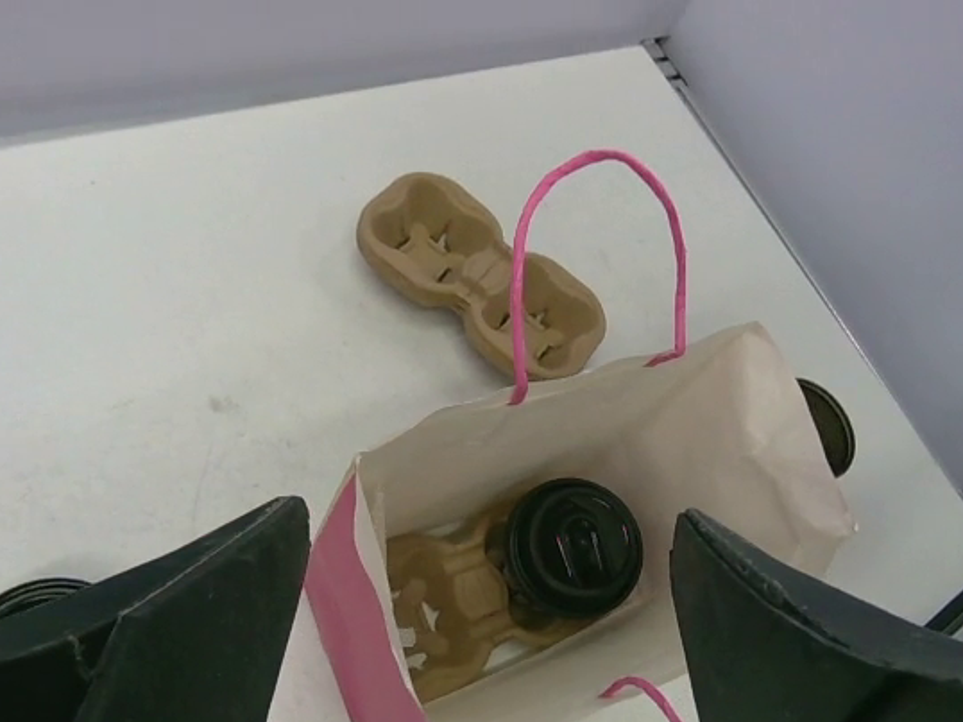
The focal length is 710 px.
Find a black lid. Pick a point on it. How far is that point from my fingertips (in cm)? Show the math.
Where the fingertips would meet: pixel (486, 519), depth ≈ 14.9 cm
Black lid: pixel (571, 532), depth ≈ 43.3 cm
Forward = object depth - fingertip depth = 43.3 - 14.9 = 28.4 cm
Right of the fingertips ≈ 4.3 cm
Down from the fingertips ≈ 4.1 cm
Total distance = √(forward² + right² + down²) = √(28.4² + 4.3² + 4.1²) = 29.0 cm
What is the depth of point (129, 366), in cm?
50.3
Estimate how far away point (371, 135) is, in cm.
65.4
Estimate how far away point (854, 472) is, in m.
0.696
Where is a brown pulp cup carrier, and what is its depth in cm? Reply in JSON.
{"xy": [432, 240], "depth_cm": 60.6}
